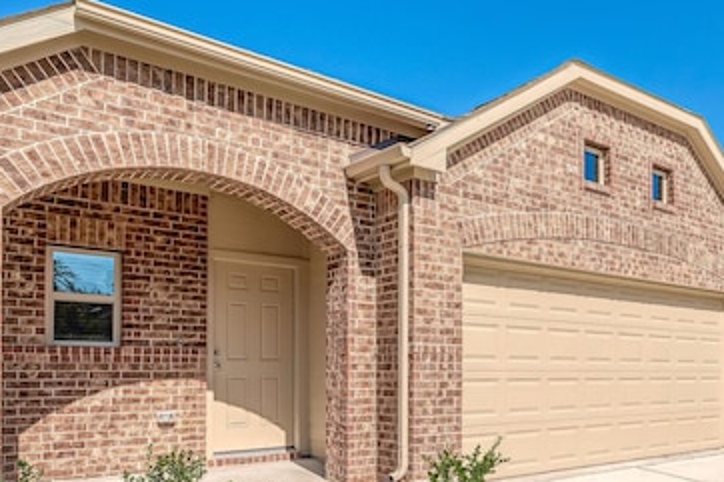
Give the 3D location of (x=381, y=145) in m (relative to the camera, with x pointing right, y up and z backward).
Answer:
(0.20, 1.04, -7.06)

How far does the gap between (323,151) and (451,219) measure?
1.53 metres

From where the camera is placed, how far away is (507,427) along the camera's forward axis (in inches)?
287

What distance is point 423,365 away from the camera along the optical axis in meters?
6.35

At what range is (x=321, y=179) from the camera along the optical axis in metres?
6.58

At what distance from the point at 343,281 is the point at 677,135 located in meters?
6.13

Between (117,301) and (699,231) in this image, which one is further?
(699,231)

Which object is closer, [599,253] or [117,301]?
[117,301]

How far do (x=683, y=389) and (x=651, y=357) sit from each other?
0.94 metres

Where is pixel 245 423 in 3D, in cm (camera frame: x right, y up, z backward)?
(-144, -224, -766)

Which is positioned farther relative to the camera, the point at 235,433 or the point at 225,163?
the point at 235,433

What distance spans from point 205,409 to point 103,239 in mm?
2268

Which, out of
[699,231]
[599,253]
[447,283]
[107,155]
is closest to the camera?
[107,155]

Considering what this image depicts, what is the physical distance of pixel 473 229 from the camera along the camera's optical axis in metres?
7.01

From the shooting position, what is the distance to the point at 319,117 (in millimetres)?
6682

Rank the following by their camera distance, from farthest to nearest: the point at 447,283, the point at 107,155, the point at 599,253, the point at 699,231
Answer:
the point at 699,231 > the point at 599,253 > the point at 447,283 > the point at 107,155

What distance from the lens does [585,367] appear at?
8166 mm

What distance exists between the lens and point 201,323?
7.43 metres

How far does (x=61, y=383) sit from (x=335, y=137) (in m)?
3.88

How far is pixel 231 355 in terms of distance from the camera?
7.64 meters

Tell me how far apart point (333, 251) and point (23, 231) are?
319cm

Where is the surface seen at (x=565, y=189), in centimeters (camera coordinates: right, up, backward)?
(251, 63, -804)

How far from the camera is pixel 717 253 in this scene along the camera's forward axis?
10.0m
